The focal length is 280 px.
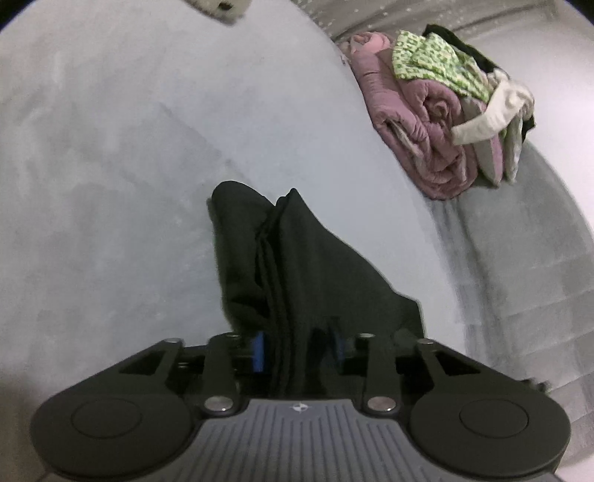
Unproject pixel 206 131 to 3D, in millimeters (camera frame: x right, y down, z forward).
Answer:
(-67, -91, 179)

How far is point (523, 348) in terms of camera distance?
603mm

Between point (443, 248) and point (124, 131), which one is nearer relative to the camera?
point (124, 131)

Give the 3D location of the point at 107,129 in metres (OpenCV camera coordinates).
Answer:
(-0.105, -0.069, 0.113)

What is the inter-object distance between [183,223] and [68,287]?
0.07 metres

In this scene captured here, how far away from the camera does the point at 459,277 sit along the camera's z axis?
2.721 ft

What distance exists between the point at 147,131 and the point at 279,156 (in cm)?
13.4

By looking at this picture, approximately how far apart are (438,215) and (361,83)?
1.934 ft

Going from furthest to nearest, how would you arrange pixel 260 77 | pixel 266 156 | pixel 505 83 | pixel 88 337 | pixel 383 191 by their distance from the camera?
1. pixel 505 83
2. pixel 383 191
3. pixel 260 77
4. pixel 266 156
5. pixel 88 337

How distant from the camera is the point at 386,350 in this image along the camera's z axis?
8.5cm

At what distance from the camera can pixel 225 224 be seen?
0.16 meters

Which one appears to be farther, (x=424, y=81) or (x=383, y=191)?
(x=424, y=81)

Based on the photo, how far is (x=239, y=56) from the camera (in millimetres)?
258

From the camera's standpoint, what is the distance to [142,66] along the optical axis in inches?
5.54

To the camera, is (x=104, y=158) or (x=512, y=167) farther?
(x=512, y=167)

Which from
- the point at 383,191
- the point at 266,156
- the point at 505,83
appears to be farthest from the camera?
the point at 505,83

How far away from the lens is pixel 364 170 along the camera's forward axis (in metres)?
0.46

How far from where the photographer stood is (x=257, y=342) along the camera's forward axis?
0.10m

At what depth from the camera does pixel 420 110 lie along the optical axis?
734mm

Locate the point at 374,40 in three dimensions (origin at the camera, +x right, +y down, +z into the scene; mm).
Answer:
(509, -1451, 1390)

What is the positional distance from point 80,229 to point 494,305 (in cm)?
98.8

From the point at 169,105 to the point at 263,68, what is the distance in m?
0.20

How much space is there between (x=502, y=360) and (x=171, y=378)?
91.4 cm
